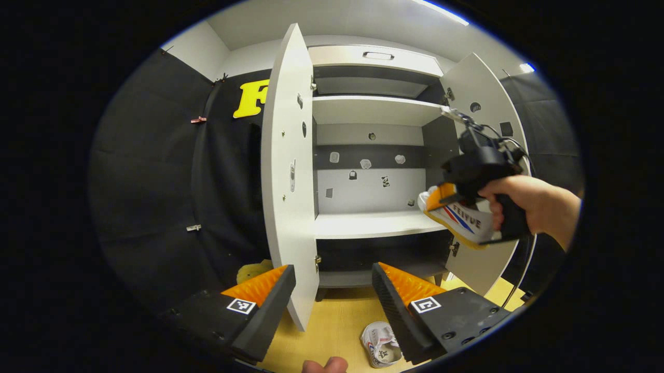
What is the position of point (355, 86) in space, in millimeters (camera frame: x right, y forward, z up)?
(102, 579, 490)

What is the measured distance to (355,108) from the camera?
1.618 ft

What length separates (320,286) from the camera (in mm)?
431

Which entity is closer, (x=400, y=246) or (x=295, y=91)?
(x=295, y=91)

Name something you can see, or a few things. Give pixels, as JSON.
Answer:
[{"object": "floor", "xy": [332, 331]}]

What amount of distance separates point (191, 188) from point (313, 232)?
782mm

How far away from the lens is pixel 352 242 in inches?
27.35

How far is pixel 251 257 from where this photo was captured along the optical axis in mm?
843

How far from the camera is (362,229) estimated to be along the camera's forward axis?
466 mm

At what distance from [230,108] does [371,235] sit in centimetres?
107.4

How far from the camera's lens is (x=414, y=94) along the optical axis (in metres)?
0.58

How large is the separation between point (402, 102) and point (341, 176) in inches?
16.37

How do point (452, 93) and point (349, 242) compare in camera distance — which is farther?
point (349, 242)

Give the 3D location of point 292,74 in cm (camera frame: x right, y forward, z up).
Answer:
(-7.0, 22.6, 23.3)

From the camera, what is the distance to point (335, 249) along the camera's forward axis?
27.02 inches

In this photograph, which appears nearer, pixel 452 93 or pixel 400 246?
pixel 452 93

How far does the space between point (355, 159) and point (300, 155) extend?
0.42m

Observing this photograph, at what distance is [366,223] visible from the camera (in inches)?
20.91
